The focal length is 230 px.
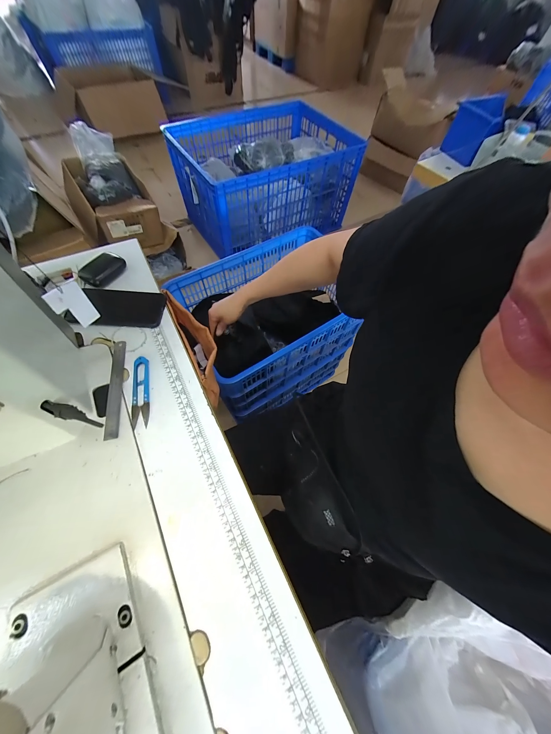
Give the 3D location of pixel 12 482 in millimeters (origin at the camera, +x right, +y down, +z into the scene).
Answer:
(-324, 142, 289)

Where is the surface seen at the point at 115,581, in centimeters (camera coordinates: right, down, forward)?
(-17.2, 23.1, 25.2)

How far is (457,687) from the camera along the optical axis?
428mm

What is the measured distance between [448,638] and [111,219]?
1717 millimetres

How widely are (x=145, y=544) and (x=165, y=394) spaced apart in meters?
0.193

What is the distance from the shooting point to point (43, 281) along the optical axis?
46.5 centimetres

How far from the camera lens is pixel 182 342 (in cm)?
41.6

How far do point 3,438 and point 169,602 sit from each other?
27.9 cm

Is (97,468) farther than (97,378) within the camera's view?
No

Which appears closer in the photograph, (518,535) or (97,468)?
(518,535)

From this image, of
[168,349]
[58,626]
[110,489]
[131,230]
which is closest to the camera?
[58,626]

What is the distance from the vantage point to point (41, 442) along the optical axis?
31.2cm

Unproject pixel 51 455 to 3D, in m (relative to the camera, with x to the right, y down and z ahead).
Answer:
(-0.297, 0.117, 0.311)

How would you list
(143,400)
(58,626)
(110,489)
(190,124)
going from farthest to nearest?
(190,124) > (143,400) > (110,489) > (58,626)

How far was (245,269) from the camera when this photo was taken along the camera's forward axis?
0.858 m

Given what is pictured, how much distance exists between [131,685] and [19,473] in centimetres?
26.0

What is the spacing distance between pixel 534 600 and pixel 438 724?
1.234 feet

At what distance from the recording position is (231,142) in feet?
5.484

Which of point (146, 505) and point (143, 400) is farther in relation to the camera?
point (143, 400)

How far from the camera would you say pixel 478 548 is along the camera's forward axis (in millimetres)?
180

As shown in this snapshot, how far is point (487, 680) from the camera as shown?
429mm

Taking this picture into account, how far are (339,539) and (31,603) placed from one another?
1.247ft

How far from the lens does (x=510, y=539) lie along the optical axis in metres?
0.167
